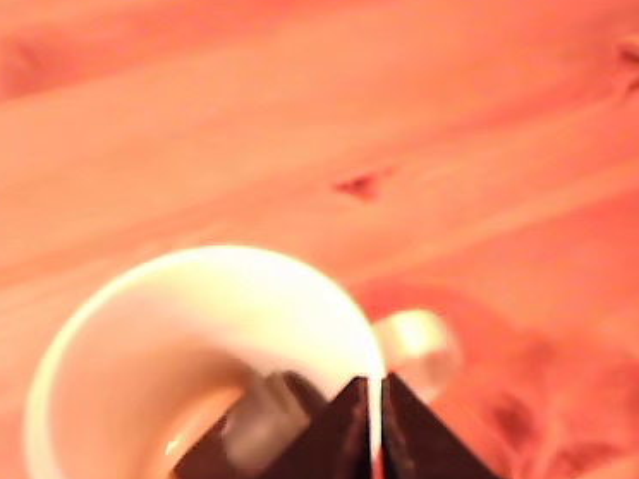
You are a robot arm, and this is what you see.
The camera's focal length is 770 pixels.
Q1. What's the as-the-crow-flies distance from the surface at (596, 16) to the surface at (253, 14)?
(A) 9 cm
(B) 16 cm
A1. B

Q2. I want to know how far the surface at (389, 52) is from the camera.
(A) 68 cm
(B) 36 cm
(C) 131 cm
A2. B

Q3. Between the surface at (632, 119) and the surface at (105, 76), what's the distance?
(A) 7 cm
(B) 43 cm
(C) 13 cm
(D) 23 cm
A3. D

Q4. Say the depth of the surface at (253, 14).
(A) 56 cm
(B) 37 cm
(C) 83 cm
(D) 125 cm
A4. B

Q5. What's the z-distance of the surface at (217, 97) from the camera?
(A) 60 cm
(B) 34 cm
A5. B

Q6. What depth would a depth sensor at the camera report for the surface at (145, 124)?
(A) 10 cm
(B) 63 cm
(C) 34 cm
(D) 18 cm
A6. C

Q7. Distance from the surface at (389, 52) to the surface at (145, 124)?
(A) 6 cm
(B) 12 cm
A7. B

